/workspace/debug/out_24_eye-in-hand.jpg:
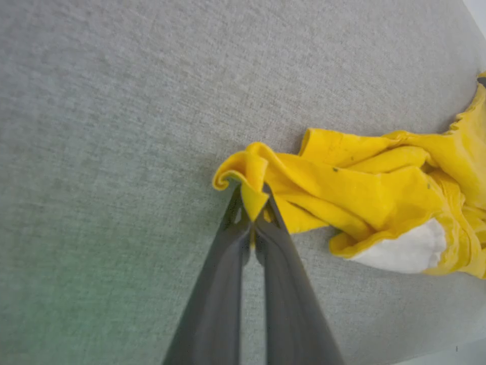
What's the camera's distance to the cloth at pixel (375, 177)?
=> 4.5 inches
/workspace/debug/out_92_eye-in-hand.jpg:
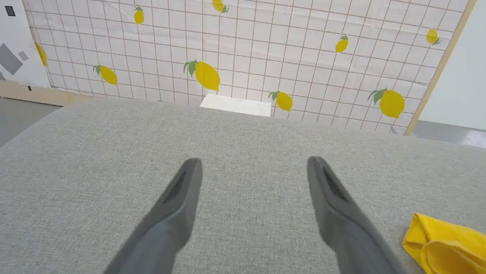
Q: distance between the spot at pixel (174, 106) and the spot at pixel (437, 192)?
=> 13.2 inches
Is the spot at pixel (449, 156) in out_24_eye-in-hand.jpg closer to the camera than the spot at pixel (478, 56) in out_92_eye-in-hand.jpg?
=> yes
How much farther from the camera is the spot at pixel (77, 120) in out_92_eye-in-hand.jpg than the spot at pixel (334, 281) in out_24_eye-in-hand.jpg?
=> 7.7 inches
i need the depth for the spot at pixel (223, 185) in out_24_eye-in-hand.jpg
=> 3.9 inches
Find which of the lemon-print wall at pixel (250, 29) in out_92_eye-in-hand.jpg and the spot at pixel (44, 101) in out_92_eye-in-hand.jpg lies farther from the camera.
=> the spot at pixel (44, 101) in out_92_eye-in-hand.jpg
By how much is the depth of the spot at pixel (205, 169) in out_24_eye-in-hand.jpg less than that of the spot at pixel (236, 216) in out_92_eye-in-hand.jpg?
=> 4.5 inches
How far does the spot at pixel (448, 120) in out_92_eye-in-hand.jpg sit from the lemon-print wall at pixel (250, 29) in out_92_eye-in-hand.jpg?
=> 33.6 inches
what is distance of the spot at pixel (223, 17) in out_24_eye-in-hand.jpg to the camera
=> 4.1 inches
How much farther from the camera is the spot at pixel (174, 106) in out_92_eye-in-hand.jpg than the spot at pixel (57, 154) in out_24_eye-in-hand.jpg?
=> 12.3 inches
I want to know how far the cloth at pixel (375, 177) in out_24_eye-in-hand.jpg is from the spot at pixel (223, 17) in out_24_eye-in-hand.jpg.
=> 3.9 inches
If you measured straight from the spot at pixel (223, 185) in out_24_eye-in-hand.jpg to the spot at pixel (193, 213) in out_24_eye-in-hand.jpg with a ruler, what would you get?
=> 0.6 inches
